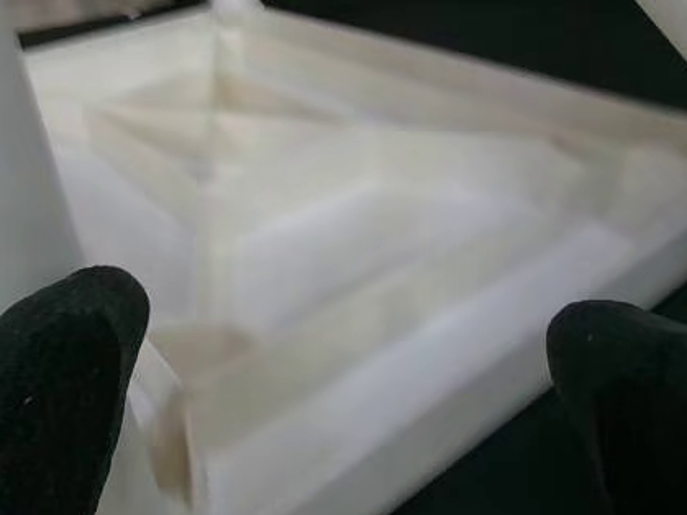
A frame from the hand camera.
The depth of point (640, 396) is 8.1 cm.
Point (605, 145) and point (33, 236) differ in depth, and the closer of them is point (33, 236).
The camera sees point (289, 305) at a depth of 26.8 cm.
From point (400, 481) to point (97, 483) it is 14.3 cm.
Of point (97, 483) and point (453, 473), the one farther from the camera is point (453, 473).
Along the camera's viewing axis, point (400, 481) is 21.0 cm out.
